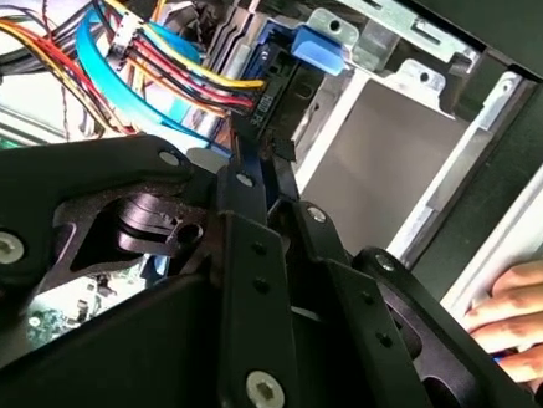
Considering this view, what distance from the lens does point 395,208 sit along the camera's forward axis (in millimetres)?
212

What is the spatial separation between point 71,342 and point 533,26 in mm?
154

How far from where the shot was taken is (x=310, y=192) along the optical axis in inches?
12.85

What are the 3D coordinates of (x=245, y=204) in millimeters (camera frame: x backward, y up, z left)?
(-113, 0, 6)

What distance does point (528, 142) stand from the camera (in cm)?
16.7

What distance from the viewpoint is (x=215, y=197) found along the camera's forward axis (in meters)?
0.113

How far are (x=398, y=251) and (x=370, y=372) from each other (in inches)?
4.28

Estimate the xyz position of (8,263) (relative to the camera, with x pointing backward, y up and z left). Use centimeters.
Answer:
(-6.4, -0.8, 3.6)

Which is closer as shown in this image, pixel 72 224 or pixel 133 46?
pixel 72 224

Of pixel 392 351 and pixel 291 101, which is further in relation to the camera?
pixel 291 101

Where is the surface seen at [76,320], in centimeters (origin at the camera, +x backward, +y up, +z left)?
(-34.2, -8.3, 14.0)

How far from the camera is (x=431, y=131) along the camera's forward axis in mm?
207

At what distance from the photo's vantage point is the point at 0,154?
0.265 ft

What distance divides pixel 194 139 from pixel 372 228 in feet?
0.355

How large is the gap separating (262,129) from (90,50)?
0.198 ft

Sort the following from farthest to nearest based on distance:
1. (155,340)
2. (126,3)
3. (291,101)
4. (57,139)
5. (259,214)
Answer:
(57,139)
(126,3)
(291,101)
(259,214)
(155,340)

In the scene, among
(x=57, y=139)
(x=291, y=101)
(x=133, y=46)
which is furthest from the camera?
(x=57, y=139)

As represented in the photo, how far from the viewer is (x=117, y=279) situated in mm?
332

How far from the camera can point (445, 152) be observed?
0.185m

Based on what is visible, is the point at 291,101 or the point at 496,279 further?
the point at 496,279

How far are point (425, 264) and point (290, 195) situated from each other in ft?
0.225

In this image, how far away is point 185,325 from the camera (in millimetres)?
78

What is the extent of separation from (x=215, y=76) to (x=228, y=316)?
99 millimetres
